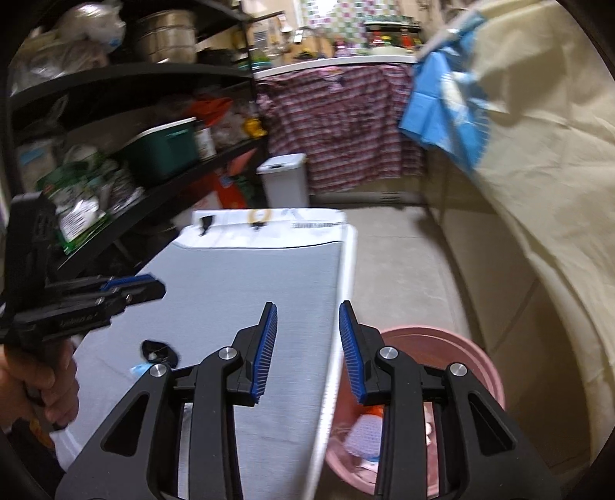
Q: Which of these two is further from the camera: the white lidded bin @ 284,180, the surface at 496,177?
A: white lidded bin @ 284,180
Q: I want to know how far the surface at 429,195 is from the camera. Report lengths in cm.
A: 100.6
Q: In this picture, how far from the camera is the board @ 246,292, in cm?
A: 38.1
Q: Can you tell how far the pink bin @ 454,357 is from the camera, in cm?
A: 28.1
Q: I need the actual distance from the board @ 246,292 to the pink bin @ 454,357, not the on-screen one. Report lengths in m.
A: 0.352
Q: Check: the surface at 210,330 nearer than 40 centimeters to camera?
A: Yes
